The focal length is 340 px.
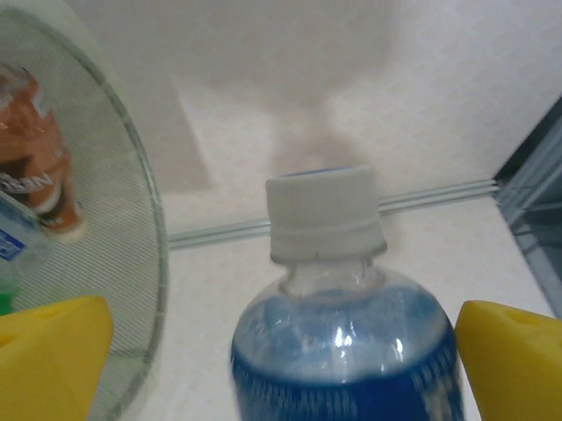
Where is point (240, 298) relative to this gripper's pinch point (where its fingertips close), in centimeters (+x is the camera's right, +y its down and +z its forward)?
(-9.6, 18.4, 72.4)

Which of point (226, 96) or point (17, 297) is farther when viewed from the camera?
point (226, 96)

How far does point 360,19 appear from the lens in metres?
0.449

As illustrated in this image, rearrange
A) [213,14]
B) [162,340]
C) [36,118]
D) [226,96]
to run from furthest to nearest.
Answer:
[226,96]
[213,14]
[162,340]
[36,118]

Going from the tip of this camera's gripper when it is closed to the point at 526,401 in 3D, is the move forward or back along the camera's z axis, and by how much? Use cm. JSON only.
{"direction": "back", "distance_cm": 2.6}

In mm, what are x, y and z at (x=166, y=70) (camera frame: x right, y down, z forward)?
(-161, -196, 484)

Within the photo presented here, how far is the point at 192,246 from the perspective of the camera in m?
0.903

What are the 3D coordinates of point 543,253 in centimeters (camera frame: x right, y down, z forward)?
(216.8, 37.0, 280.0)

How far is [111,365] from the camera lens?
0.266m

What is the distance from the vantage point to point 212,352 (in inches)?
30.11

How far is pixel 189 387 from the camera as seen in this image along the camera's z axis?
73.4 centimetres

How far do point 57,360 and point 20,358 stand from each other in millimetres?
11

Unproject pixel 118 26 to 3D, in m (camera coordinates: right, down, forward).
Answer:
(-0.200, -0.227, 0.424)

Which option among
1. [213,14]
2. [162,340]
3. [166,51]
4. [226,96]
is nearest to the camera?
[162,340]

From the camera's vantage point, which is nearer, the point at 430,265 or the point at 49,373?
the point at 49,373

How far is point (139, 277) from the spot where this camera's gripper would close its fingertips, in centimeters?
27.7

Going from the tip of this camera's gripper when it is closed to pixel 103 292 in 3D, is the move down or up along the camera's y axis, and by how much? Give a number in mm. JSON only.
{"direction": "down", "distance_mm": 51}

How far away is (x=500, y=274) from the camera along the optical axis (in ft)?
2.551

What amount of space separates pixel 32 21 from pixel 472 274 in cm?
87.0

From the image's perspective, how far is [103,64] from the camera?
0.274 meters

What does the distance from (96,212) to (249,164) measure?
375 millimetres

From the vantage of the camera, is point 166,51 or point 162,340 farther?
point 166,51

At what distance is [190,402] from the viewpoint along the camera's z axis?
719 mm

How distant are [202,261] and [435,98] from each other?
2.099ft

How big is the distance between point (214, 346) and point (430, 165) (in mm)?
631

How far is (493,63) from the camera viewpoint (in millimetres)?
533

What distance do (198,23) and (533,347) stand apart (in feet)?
1.555
